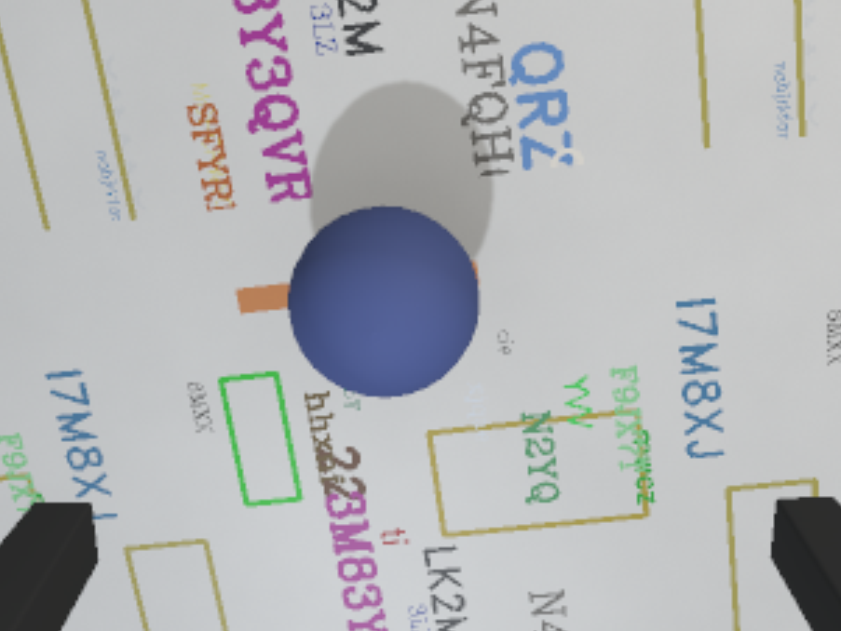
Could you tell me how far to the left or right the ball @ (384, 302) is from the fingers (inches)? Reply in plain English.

My estimate is 0.4 inches left.

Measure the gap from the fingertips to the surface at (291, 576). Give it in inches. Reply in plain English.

It measures 5.4 inches.

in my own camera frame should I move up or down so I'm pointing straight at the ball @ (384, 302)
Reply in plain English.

It has to go up to point at the ball @ (384, 302).

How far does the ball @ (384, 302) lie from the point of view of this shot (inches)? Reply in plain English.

7.7 inches from the camera.

